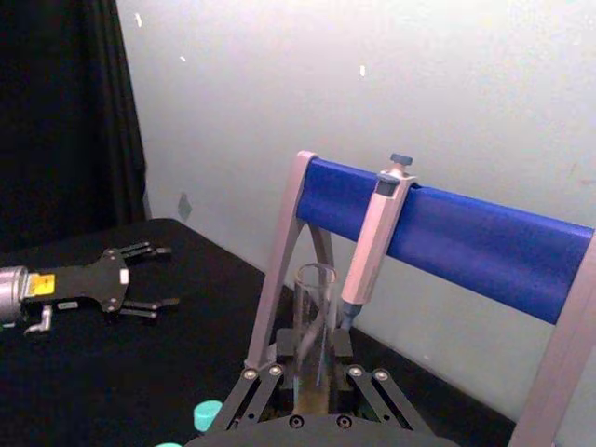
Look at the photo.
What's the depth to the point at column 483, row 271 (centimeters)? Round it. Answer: 27
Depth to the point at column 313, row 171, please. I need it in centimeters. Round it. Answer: 40
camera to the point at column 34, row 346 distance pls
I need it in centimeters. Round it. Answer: 48
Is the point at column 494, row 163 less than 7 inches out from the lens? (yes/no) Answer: no
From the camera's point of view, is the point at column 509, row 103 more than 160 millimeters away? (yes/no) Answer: yes
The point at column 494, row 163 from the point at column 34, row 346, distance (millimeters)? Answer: 598
